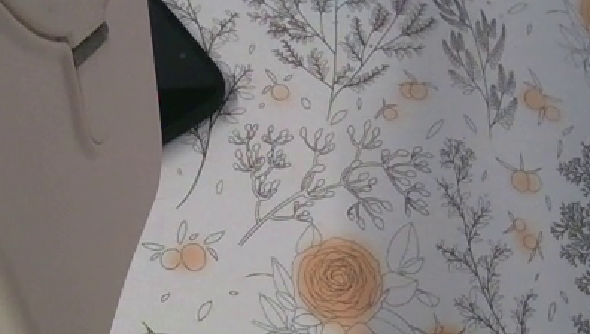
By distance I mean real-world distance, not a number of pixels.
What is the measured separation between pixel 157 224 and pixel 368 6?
16.2cm

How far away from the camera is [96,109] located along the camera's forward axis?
0.308ft

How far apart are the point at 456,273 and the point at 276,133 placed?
0.344 feet

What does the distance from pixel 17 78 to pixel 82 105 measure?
18 mm

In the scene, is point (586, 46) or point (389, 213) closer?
point (389, 213)

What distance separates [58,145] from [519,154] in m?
0.28

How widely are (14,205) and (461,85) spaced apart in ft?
0.97

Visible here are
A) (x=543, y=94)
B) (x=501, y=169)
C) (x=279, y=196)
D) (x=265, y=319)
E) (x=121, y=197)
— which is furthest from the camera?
(x=543, y=94)

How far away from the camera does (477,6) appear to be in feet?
1.18

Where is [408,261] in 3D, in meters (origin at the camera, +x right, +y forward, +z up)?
(0.051, 0.295, -0.043)

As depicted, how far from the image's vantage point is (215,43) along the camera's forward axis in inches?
12.74

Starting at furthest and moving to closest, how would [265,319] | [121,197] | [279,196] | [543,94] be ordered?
[543,94] → [279,196] → [265,319] → [121,197]

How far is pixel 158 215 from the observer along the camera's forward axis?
28.3 centimetres

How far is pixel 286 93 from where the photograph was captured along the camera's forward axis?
0.32 meters

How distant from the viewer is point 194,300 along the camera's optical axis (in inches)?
10.68

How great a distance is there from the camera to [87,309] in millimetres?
87

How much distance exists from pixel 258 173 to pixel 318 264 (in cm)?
5.0

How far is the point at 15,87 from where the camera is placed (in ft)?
0.23

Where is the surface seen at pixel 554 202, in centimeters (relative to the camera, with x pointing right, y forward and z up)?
(12.3, 32.0, -1.7)

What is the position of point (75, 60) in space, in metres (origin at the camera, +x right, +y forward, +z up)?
(-0.030, 0.086, 0.015)

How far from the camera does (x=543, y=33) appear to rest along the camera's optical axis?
35.9 cm

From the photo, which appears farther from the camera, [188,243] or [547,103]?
[547,103]

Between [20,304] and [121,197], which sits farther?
[121,197]
